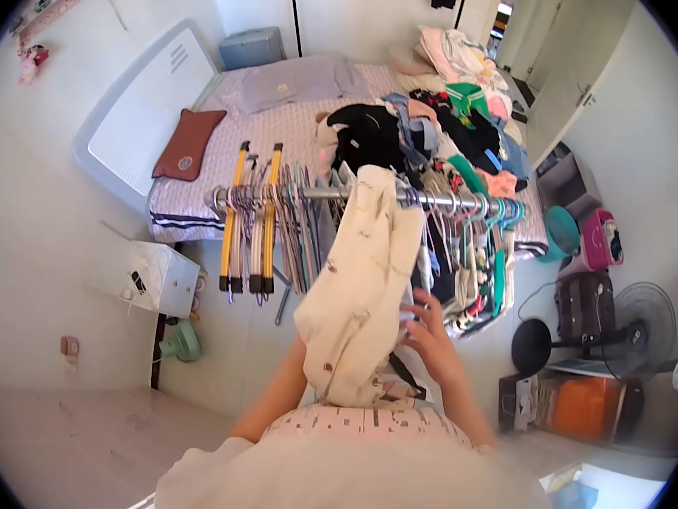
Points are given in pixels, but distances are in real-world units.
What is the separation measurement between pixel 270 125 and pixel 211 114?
0.366 m

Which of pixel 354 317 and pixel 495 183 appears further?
pixel 495 183

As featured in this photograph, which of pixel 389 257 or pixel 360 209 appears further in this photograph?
pixel 360 209

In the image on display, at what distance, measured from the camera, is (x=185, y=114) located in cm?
110.1

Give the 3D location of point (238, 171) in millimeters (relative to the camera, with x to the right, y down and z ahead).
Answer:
(-246, -206, 586)

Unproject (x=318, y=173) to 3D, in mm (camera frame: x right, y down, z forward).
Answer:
(-84, -336, 1043)

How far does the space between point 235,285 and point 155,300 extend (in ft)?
2.309

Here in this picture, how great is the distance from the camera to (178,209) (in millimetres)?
1001

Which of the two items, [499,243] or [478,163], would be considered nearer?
[499,243]

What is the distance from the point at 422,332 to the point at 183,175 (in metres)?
1.188

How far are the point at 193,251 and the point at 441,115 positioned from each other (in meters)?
1.569

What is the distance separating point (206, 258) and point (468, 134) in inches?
58.29

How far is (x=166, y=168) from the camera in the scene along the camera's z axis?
1.019 meters

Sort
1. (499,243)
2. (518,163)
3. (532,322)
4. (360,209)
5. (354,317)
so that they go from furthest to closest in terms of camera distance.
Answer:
1. (532,322)
2. (518,163)
3. (499,243)
4. (360,209)
5. (354,317)

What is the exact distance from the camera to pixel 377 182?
0.494 m

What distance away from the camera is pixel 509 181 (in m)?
0.940

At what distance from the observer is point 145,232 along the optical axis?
1021 mm

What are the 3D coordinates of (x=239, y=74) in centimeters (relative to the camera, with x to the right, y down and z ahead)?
(-61.1, -112.1, 124.9)

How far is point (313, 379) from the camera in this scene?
0.306 meters

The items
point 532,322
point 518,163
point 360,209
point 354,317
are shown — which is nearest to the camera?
point 354,317

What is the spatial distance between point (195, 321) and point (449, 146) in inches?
62.12

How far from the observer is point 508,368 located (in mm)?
1097

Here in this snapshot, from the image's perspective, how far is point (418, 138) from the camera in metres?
0.894
